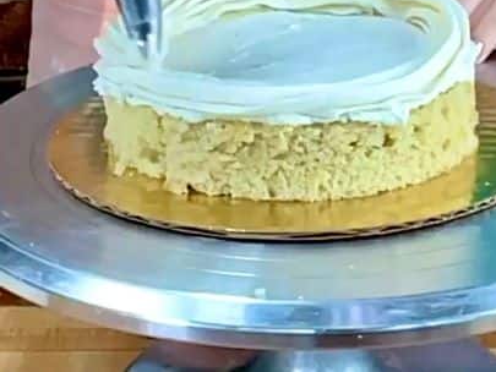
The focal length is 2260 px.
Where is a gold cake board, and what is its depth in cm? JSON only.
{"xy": [309, 219], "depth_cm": 91.1}
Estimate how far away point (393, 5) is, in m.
1.06
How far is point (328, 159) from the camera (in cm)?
92.8
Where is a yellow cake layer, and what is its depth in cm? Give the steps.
Pixel: (292, 153)
Opposite edges: (112, 157), (475, 146)
Span in pixels = sqrt((475 - 112)**2 + (157 - 146)**2) = 363 px
Real span ~ 15.1 cm
Depth = focal length * real span / span in pixels = 2260 * 15.1 / 363 = 94.0 cm
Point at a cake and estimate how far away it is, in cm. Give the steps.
Pixel: (293, 87)
Opposite edges: (105, 102), (473, 72)
Span in pixels = sqrt((473 - 105)**2 + (102 - 72)**2) = 369 px
Real span ~ 15.6 cm
Depth = focal length * real span / span in pixels = 2260 * 15.6 / 369 = 95.5 cm
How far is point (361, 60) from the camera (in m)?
0.97
